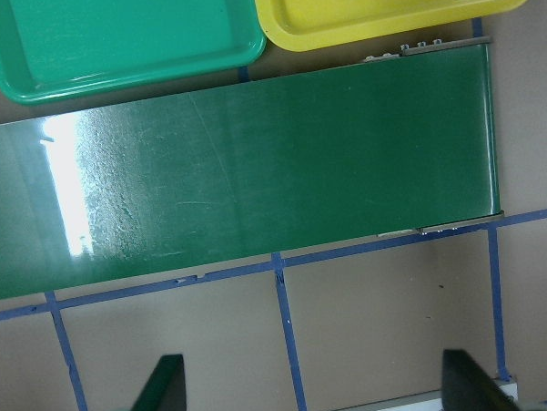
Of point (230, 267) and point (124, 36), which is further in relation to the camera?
point (230, 267)

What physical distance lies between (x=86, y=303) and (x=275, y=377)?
0.223 metres

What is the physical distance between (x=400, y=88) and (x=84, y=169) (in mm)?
277

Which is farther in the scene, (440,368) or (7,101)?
(440,368)

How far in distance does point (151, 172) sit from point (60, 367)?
0.265 metres

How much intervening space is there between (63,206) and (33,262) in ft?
0.190

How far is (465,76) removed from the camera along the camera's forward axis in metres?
0.357

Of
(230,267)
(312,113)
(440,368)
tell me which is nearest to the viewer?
(312,113)

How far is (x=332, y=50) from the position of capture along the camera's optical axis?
1.359 ft

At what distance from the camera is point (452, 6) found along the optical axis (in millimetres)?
383

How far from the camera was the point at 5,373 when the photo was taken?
46.8 cm

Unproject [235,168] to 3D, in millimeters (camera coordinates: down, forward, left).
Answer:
(-32, 365, 33)

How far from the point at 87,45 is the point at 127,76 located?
0.055 metres

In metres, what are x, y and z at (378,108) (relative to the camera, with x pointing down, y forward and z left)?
(-0.082, 0.360, -0.089)

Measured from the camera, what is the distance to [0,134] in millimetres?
356

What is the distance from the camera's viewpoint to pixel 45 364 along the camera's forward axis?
1.530 feet

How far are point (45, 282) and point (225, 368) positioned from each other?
8.27 inches

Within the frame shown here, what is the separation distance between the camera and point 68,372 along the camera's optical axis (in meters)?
0.469

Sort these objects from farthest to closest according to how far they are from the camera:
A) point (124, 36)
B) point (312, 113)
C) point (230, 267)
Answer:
point (230, 267), point (124, 36), point (312, 113)

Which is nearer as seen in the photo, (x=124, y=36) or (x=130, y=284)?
(x=124, y=36)

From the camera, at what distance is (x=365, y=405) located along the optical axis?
486 mm

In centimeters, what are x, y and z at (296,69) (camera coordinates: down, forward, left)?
(-13.3, 41.7, -2.2)

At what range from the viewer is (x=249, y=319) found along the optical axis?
1.520ft
